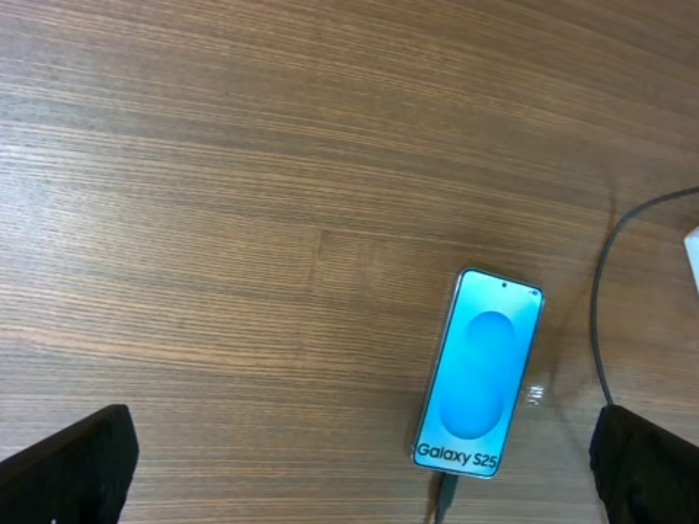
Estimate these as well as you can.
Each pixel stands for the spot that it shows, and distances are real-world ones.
Tell me the distance between pixel column 165, row 77 and pixel column 507, row 451. -> 35.5 cm
quick q: pixel column 192, row 366 under 72 cm from the cam? -> yes
How far is pixel column 328, row 106 to pixel column 329, row 270? -> 10.9 cm
Tell me the distance from the viewpoint to pixel column 283, row 220. -> 31.3 cm
